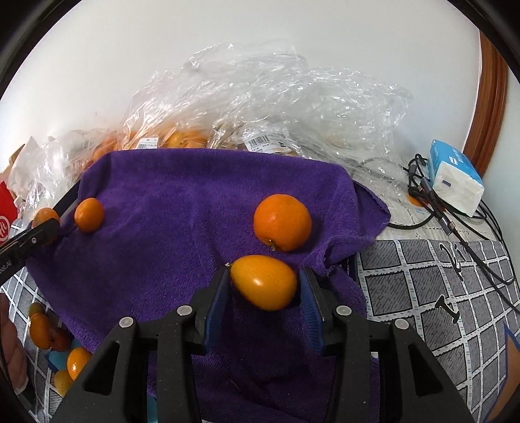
farther target (the purple cloth, the small orange at column 282, row 222):
the purple cloth
the small orange at column 282, row 222 grasp width:
1.6 inches
range the purple cloth at column 179, row 210 to the small orange at column 282, row 222:
4.2 inches
